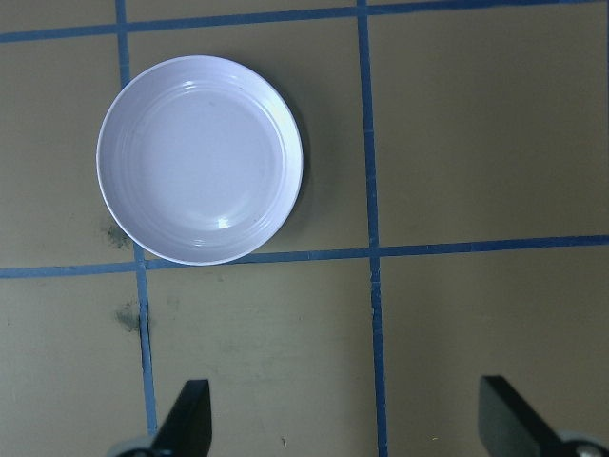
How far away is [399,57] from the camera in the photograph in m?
0.433

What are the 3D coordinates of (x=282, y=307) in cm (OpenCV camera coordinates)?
(-2.8, 8.4, 45.1)

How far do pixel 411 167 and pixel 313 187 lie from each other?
3.92 inches

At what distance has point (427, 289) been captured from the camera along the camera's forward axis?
17.51 inches

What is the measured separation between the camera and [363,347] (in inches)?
17.72

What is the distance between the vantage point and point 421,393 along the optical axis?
1.479 ft

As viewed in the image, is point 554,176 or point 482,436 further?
point 554,176

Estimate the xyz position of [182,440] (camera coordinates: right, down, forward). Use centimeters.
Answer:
(-3.3, 5.5, 11.3)

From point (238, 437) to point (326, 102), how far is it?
357mm

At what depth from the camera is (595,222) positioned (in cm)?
43.6

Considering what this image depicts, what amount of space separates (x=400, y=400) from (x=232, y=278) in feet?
0.698

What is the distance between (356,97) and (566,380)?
1.170 ft

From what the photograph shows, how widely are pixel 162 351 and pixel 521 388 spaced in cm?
37.2

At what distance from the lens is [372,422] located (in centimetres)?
45.4

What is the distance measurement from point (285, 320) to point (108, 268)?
7.53 inches

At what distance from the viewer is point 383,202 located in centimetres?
44.1

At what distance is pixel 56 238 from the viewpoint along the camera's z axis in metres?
0.454

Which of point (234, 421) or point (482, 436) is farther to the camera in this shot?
point (234, 421)

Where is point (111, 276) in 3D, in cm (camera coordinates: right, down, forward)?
(-20.5, 5.2, 45.5)

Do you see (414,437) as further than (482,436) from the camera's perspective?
Yes

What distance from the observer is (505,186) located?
437mm
